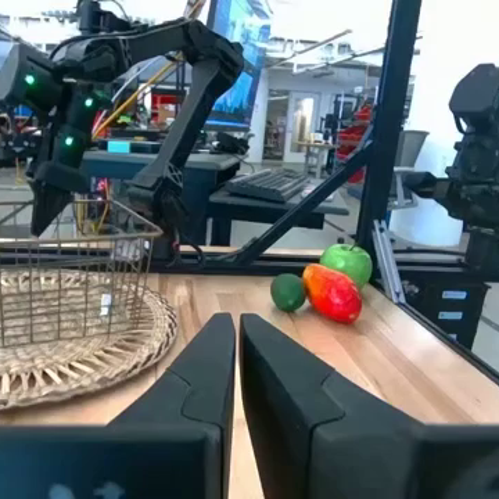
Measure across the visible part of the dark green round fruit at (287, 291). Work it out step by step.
Physical size ≈ 3.8 cm
Edge pixels: (283, 275), (292, 310)
Size in pixels = √((292 - 283)² + (310 - 275)²) = 36 px
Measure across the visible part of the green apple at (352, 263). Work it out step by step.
Physical size ≈ 5.9 cm
Edge pixels: (329, 248), (371, 275)
Size in pixels = √((371 - 329)² + (275 - 248)²) = 50 px
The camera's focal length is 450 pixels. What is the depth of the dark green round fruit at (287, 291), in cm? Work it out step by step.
Depth = focal length × physical size / size in pixels = 450 × 3.8 / 36 = 47.5 cm
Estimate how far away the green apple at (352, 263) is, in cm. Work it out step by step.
Depth = focal length × physical size / size in pixels = 450 × 5.9 / 50 = 53.1 cm
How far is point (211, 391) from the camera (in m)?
0.07
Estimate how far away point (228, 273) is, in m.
0.58
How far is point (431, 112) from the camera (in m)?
3.14
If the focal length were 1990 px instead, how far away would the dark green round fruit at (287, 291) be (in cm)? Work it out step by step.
Depth = focal length × physical size / size in pixels = 1990 × 3.8 / 36 = 210.1 cm
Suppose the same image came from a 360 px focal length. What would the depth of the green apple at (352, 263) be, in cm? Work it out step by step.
Depth = focal length × physical size / size in pixels = 360 × 5.9 / 50 = 42.5 cm
